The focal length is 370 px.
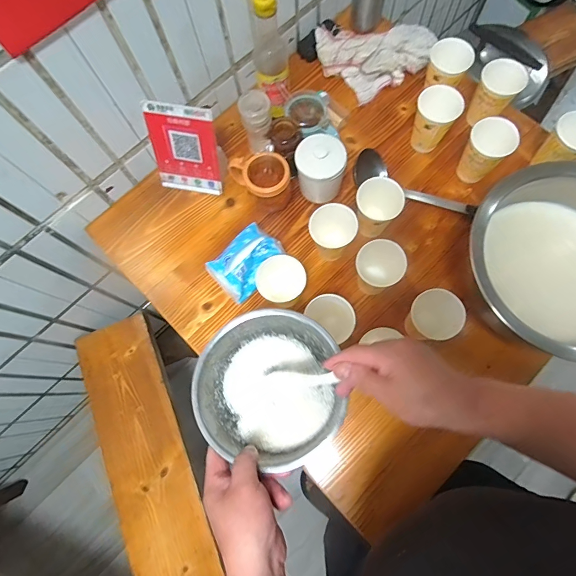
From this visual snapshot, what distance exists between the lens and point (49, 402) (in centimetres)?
126.1

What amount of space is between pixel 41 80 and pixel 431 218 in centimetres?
65.5

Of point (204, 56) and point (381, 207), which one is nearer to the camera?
point (381, 207)

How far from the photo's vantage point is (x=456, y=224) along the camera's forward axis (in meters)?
0.701

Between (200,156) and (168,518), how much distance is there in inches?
32.21

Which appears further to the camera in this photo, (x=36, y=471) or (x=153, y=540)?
(x=36, y=471)

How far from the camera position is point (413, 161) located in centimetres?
74.3

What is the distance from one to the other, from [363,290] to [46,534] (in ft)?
4.462

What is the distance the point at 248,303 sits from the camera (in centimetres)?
69.4

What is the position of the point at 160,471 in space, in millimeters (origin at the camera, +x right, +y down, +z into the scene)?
(-308, 446, 903)

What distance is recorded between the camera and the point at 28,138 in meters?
0.554

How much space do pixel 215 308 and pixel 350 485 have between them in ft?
1.236

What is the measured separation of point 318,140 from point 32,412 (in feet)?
4.096

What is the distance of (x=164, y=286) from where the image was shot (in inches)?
27.89

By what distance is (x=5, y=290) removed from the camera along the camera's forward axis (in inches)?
28.98

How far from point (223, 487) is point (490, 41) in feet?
4.298

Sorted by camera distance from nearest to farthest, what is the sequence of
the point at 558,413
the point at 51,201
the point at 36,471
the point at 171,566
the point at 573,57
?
the point at 558,413
the point at 51,201
the point at 171,566
the point at 573,57
the point at 36,471

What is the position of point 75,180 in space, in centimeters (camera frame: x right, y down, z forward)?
(-37.2, -18.9, 65.8)

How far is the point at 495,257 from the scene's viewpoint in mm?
665

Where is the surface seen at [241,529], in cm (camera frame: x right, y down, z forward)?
(-4.2, 22.0, 33.7)

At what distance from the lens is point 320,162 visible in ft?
2.093

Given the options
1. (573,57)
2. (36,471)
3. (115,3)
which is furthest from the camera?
(36,471)

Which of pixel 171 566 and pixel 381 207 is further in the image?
pixel 171 566
